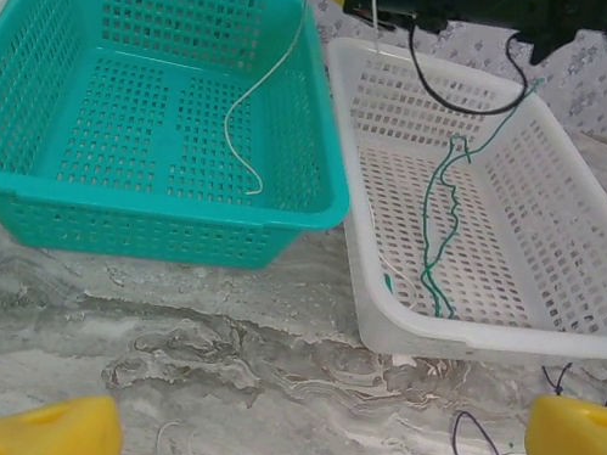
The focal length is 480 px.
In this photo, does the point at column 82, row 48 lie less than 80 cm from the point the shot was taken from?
yes
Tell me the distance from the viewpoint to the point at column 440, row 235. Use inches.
19.3 in
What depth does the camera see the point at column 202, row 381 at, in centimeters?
32.8 cm
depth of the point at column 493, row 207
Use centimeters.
54.2 cm
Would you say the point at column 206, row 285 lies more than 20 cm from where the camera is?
yes
